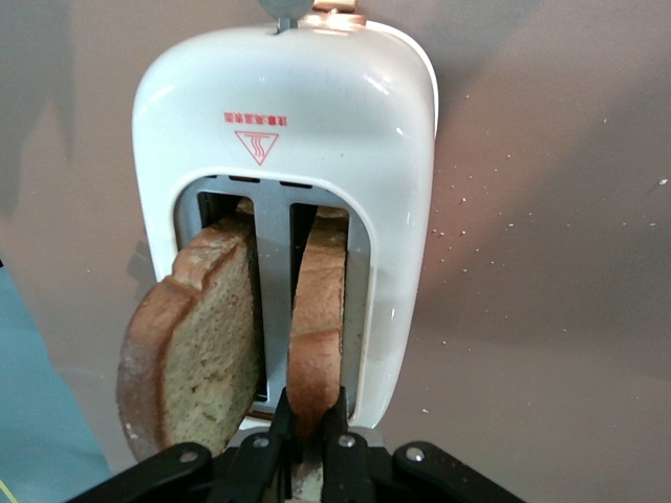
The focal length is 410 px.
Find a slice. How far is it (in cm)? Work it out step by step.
Position in the image: (316, 348)
Opposite edges: (292, 320), (342, 323)
Size in the image = sqrt((342 - 292)**2 + (323 - 320)**2) = 50 px
Physical size ~ 1.8 cm
Distance = focal length * physical size / size in the image = 410 * 1.8 / 50 = 14.8 cm
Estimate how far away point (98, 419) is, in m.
0.578
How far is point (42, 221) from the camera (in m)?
0.408
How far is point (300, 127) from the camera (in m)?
0.147
